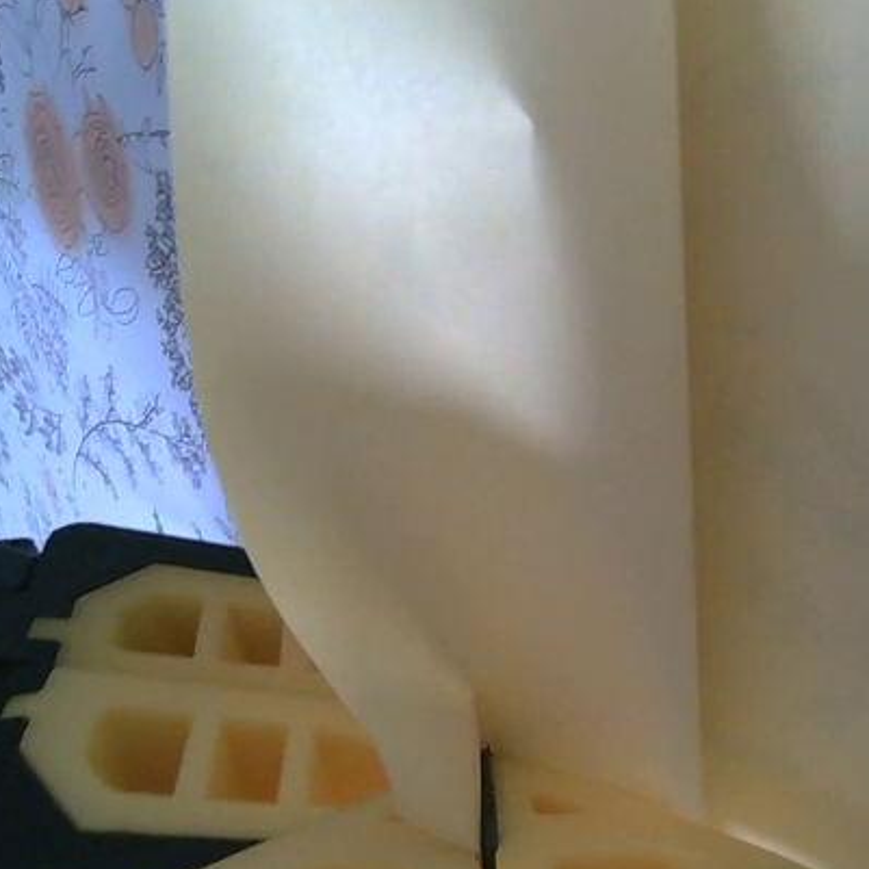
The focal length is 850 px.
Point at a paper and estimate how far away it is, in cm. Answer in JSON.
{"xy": [644, 349], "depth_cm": 7.1}
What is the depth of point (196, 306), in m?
0.080
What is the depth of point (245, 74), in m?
0.072
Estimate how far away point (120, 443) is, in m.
0.237
